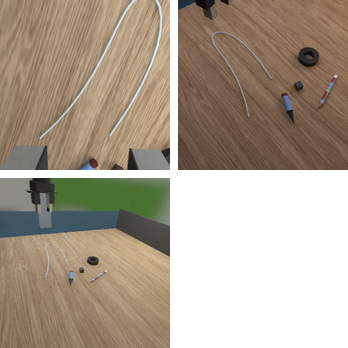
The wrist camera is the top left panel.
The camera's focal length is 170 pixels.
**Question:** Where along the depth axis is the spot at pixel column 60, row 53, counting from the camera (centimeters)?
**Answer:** 31.6 cm

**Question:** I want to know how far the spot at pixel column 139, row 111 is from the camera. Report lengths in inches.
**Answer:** 13.3 in

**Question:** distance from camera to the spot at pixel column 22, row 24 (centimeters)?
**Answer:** 30.6 cm

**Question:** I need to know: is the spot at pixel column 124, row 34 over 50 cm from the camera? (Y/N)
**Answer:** N

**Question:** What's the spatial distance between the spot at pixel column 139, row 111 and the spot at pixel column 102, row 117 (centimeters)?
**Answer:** 7.3 cm

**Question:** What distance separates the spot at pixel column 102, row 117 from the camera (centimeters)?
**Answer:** 34.3 cm

